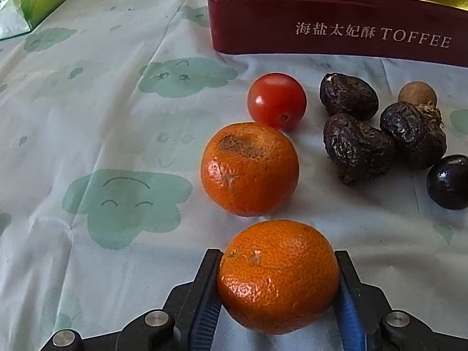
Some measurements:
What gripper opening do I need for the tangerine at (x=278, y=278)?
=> 3.9 cm
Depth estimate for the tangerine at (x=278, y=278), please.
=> 9.1 cm
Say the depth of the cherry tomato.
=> 15.5 cm
